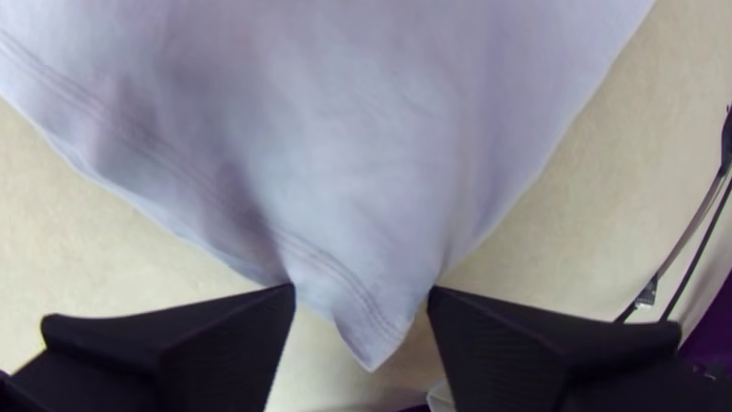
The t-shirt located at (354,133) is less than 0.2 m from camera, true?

yes

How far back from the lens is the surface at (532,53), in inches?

about 3.8 in

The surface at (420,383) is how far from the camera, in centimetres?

about 16.1 cm

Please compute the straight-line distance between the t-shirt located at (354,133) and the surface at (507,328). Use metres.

about 0.067 m

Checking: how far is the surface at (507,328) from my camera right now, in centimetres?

about 5.9 cm

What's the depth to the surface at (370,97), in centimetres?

about 9.4 cm

